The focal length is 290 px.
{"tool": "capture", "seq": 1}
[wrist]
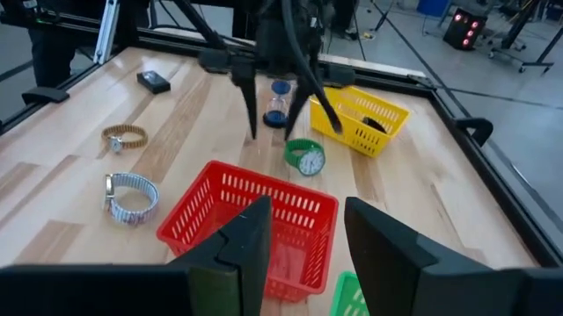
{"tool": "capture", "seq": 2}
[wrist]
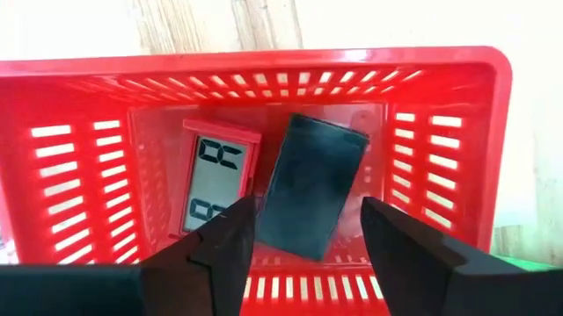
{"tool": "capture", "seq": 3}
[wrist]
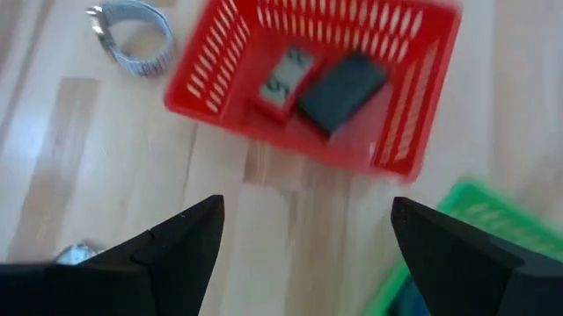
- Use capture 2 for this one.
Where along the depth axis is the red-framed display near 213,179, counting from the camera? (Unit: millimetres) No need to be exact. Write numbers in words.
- one hundred thirty millimetres
